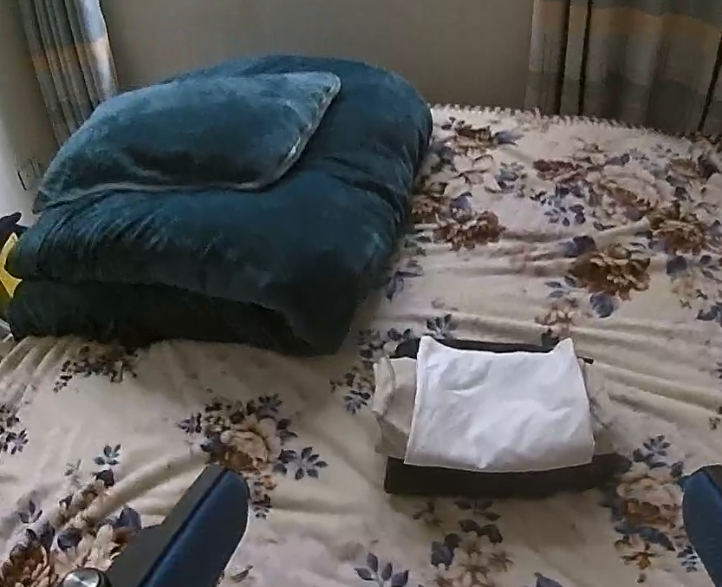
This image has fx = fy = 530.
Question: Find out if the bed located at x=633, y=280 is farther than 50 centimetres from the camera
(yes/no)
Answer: Yes.

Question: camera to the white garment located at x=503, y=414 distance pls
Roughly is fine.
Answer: 71 centimetres.

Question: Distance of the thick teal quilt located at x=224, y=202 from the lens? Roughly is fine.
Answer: 92 centimetres.

